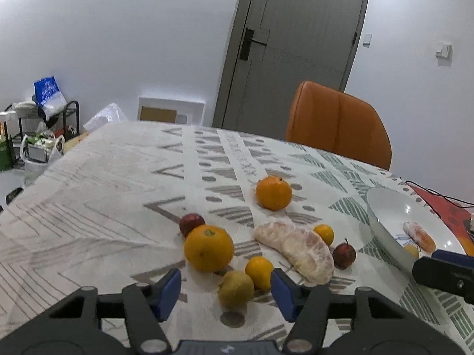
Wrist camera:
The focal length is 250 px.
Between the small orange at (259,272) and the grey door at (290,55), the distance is 1693mm.
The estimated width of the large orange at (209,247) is 40mm.
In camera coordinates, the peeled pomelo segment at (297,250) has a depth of 226mm.
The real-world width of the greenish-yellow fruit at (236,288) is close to 27mm.
